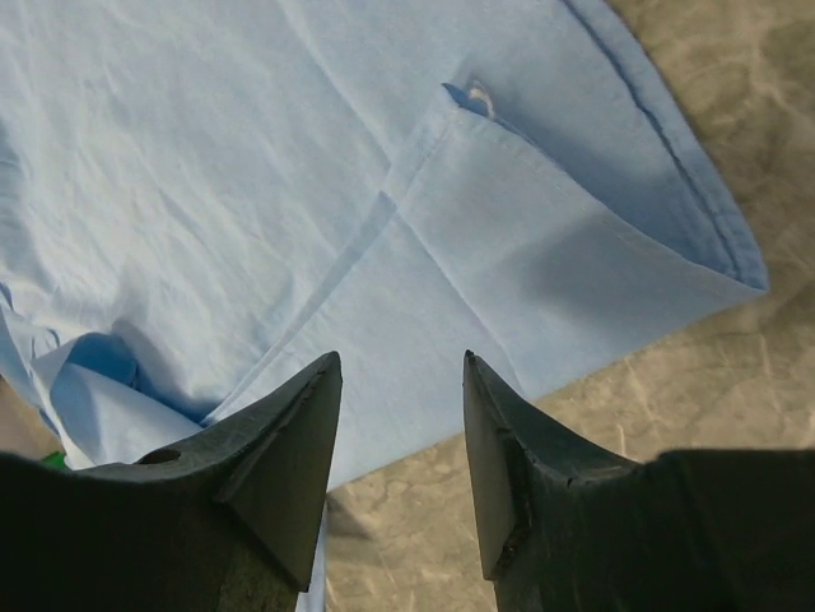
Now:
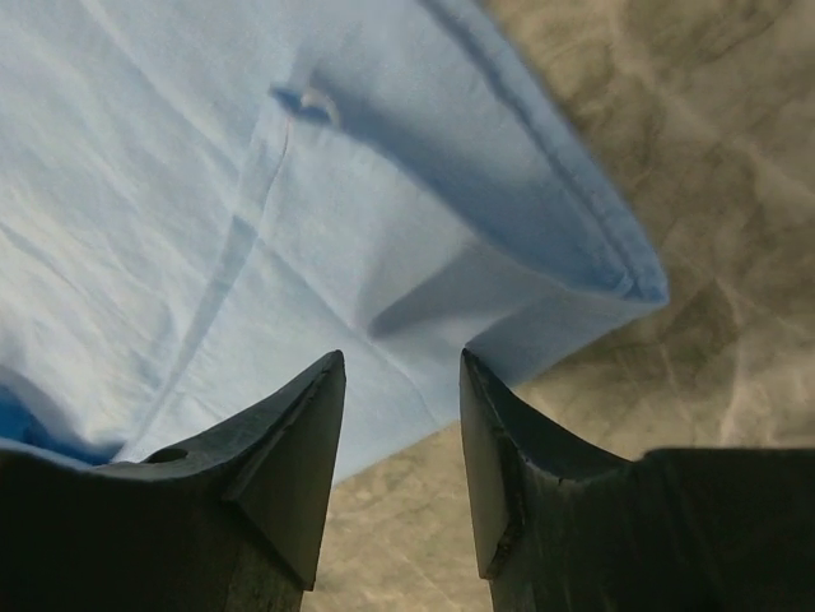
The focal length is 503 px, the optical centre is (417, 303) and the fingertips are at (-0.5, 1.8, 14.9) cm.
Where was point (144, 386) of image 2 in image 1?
[252, 347]
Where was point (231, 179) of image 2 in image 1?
[379, 162]
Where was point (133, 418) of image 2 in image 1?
[235, 377]
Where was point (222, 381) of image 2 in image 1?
[330, 344]
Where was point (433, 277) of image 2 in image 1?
[549, 254]
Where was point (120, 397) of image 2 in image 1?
[229, 355]
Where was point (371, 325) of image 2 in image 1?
[481, 296]
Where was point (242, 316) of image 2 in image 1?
[366, 282]
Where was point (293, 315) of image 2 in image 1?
[413, 283]
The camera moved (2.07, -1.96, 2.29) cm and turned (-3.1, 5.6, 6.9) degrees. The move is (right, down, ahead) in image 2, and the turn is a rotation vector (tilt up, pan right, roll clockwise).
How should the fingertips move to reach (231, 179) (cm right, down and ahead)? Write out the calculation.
In image 1: (379, 162)
Lens distortion: small
With the camera's turn undone = (379, 162) rotated by (3.1, -5.6, -6.9) degrees = (309, 139)
Parallax in x = 309 - 231 = 78 px
Pixels from centre = 309 - 417 = -108 px
Depth = (focal length × move right - pixels from centre × move ahead) / parallax = (503 × 2.07 - (-108) × 2.29) / 78 = (1041.21 - (-247.32)) / 78 = 1288.53 / 78 = 16.5 cm
Right of the camera = (x - centre x) × depth / focal length = (231 - 417) × 16.5 / 503 = -6.1 cm
Down from the camera = (y - centre y) × depth / focal length = (179 - 303) × 16.5 / 503 = -4.1 cm
From the fingertips = (right, down, depth) - fingertips = (-6.1, -4.1, 16.5) - (-0.5, 1.8, 14.9) = (-5.6, -5.9, 1.6) cm
Would the fingertips close on that exact spot? no
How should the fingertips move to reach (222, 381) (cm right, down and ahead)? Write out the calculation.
In image 1: (330, 344)
Lens distortion: small
With the camera's turn undone = (330, 344) rotated by (3.1, -5.6, -6.9) degrees = (283, 331)
Parallax in x = 283 - 222 = 61 px
Pixels from centre = 283 - 417 = -134 px
Depth = (focal length × move right - pixels from centre × move ahead) / parallax = (503 × 2.07 - (-134) × 2.29) / 61 = (1041.21 - (-306.86)) / 61 = 1348.07 / 61 = 22.1 cm
Right of the camera ≈ -8.7 cm
Down from the camera ≈ 3.5 cm
From the fingertips = (right, down, depth) - fingertips = (-8.7, 3.5, 22.1) - (-0.5, 1.8, 14.9) = (-8.2, 1.7, 7.2) cm
Would the fingertips close on that exact spot? no
